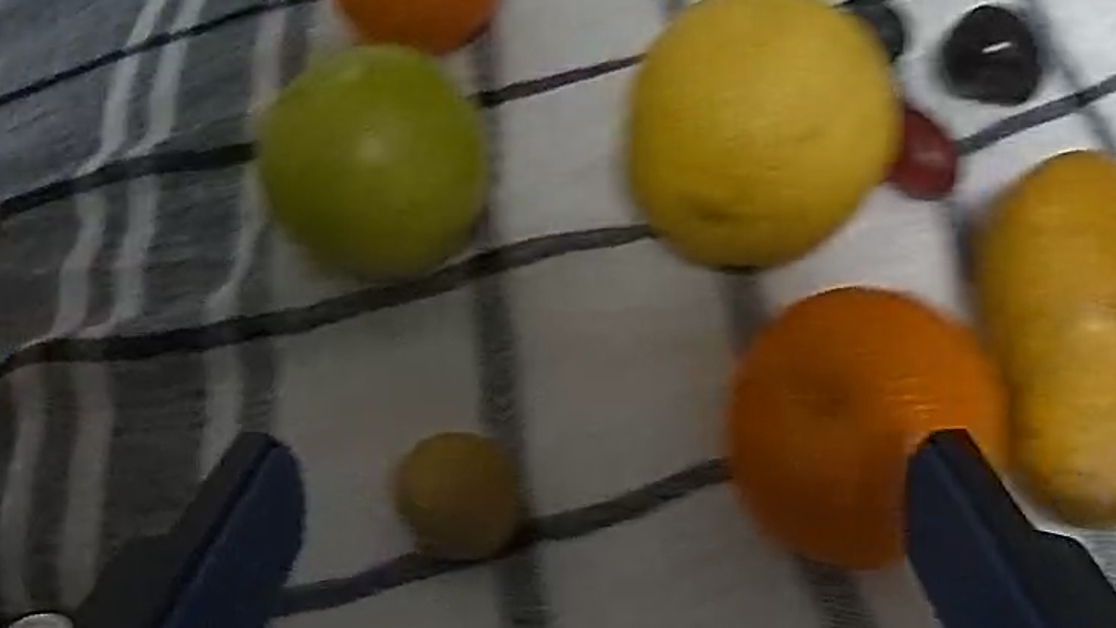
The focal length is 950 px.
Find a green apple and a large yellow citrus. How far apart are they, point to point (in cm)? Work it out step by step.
Green apple: pixel (369, 157), depth ~ 17.9 cm
Large yellow citrus: pixel (764, 124), depth ~ 16.9 cm
Gap across the image ~ 7.4 cm
Depth gap = 17.9 - 16.9 = 1.0 cm
Distance = sqrt(gap across the image**2 + depth gap**2) = sqrt(7.4**2 + 1.0**2) = 7.5 cm
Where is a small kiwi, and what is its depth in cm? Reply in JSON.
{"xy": [455, 495], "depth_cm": 15.5}
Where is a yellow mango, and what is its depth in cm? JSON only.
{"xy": [1101, 337], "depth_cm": 15.0}
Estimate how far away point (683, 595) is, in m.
0.16
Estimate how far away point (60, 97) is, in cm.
25.4
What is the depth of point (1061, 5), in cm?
25.5
